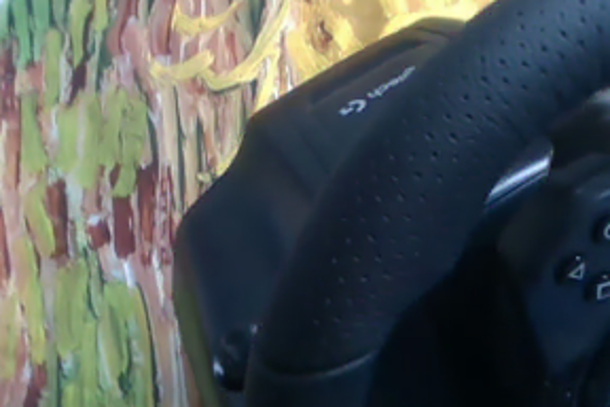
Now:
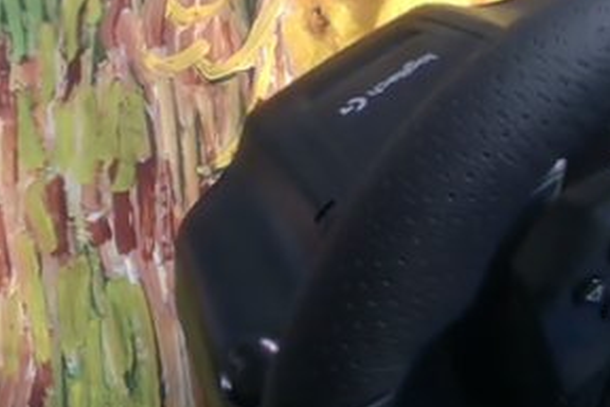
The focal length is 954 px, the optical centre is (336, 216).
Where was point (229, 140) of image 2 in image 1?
[230, 149]
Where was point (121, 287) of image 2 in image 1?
[119, 290]
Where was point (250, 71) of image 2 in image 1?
[254, 82]
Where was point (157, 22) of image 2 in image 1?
[163, 31]
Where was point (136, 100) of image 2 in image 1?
[139, 107]
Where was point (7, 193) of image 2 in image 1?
[8, 196]
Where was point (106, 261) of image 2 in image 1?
[105, 264]
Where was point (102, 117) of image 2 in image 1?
[105, 123]
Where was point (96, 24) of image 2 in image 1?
[102, 31]
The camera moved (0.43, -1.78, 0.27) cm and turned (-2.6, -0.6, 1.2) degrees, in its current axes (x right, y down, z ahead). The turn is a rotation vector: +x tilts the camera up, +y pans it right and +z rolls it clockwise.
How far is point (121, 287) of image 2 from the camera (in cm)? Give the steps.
Match in image 1: (119, 290)
Lens distortion: small
Without the rotation = (119, 290) rotated by (2.6, 0.6, -1.2) degrees = (131, 251)
Shift in y = 251 - 287 = -36 px
Pixels from centre = 251 - 216 = 35 px
Depth = (focal length × move down - pixels from centre × move ahead) / shift = (954 × (-1.78) - 35 × 0.27) / (-36) = (-1698.12 - 9.45) / (-36) = -1707.57 / (-36) = 47.4 cm
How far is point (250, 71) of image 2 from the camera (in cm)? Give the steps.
Match in image 1: (254, 82)
Lens distortion: small
Without the rotation = (254, 82) rotated by (2.6, 0.6, -1.2) degrees = (260, 39)
Shift in y = 39 - 71 = -32 px
Pixels from centre = 39 - 216 = -177 px
Depth = (focal length × move down - pixels from centre × move ahead) / shift = (954 × (-1.78) - (-177) × 0.27) / (-32) = (-1698.12 - (-47.79)) / (-32) = -1650.33 / (-32) = 51.6 cm
